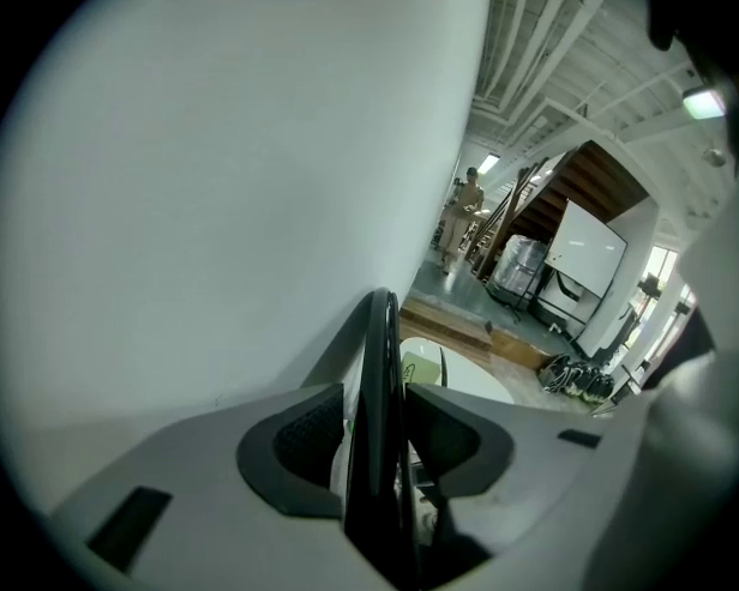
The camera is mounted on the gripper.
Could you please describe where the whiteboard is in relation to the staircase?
The whiteboard is next to the staircase, standing in front of part of it.

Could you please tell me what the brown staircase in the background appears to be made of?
Wood, it seems

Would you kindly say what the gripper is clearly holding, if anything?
Nothing that can be clearly seen

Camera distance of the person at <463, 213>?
approx. 2.64 metres

